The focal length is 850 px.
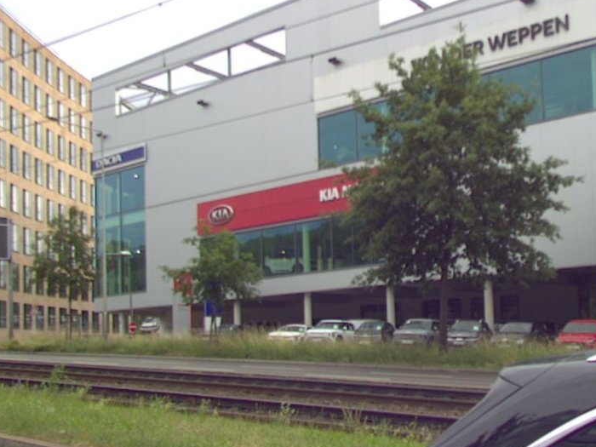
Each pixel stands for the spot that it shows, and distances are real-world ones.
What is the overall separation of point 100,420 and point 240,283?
26676 mm

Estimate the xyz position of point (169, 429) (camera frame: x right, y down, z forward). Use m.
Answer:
(-1.46, 2.29, 9.69)

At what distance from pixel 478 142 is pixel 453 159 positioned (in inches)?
38.6

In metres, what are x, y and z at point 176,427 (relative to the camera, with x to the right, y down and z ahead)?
(-1.40, 2.32, 9.90)

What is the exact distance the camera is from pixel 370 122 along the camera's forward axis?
30023 millimetres

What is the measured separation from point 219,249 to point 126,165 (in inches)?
962

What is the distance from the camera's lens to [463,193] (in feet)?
91.4

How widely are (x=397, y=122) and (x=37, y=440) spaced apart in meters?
23.9

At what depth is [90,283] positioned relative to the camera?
47577mm

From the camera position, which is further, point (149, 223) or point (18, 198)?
point (18, 198)

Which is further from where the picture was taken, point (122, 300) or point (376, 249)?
point (122, 300)

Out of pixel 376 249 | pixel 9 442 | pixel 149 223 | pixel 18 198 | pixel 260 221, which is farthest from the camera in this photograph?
pixel 18 198

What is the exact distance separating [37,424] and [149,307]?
159ft

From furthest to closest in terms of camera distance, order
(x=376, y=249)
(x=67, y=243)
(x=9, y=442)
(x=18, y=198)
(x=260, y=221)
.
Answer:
1. (x=18, y=198)
2. (x=260, y=221)
3. (x=67, y=243)
4. (x=376, y=249)
5. (x=9, y=442)

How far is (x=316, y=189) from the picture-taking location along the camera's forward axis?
47.9m

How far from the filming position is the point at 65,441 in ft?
30.3

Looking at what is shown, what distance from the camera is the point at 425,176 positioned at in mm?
32777

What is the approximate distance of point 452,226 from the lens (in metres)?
27.5

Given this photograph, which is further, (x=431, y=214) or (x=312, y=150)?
(x=312, y=150)

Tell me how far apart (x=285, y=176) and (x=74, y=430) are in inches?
1585

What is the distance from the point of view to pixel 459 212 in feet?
90.7

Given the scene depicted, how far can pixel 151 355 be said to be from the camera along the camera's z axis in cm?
3966

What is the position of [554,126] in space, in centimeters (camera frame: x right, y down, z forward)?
(1168, -428, 3806)
